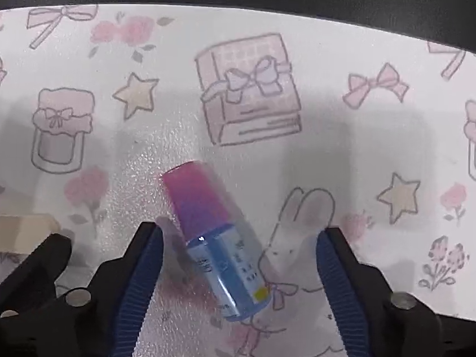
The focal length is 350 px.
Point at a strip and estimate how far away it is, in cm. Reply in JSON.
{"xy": [4, 230], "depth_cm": 12.3}
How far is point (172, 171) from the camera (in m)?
0.129
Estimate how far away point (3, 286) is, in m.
0.090
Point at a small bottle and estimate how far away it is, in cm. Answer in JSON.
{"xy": [215, 237], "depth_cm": 11.2}
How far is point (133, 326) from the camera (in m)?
0.083
